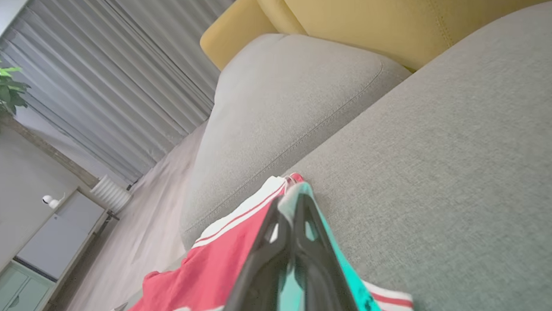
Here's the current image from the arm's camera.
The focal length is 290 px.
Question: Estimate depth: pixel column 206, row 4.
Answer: Close to 10.7 ft.

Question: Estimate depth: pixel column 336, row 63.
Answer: Close to 2.0 ft.

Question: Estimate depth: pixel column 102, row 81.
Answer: Close to 11.2 ft.

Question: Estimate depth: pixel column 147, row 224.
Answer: Close to 6.9 ft.

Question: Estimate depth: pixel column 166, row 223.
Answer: Close to 6.0 ft.

